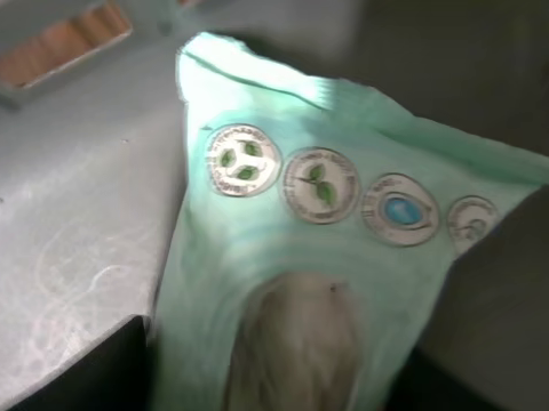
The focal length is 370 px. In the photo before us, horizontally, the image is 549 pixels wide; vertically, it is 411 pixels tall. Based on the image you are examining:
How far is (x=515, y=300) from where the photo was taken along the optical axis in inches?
4.21

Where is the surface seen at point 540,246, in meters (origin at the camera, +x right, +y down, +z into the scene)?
(0.073, 0.011, 0.105)

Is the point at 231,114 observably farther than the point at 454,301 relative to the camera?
No

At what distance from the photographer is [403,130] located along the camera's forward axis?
3.25 inches

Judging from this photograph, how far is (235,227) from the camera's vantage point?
2.97 inches

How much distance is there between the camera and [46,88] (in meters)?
0.08

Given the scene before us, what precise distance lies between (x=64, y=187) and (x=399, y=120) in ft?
0.27

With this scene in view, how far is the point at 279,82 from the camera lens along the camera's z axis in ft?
0.27

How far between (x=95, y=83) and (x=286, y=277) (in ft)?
0.20

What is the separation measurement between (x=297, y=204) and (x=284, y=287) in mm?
16

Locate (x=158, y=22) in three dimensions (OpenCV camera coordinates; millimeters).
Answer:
(-24, -38, 76)

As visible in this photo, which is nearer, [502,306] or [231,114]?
[231,114]

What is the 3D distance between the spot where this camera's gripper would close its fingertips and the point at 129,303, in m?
0.03

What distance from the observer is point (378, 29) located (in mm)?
92

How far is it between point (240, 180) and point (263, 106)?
0.059 feet

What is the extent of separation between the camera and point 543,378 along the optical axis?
4.38 inches

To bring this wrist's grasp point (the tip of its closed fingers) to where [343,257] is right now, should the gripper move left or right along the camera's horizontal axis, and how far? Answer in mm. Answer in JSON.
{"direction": "right", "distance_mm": 21}

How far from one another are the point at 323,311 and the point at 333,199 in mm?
22

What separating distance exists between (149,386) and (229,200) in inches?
1.91

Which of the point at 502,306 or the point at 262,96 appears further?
the point at 502,306

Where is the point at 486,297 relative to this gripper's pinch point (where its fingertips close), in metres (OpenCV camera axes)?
(0.065, -0.008, 0.011)

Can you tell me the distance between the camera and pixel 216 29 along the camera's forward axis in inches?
3.34

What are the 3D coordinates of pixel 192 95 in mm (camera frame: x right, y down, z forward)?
(-19, -25, 84)

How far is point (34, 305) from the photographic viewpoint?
0.09m
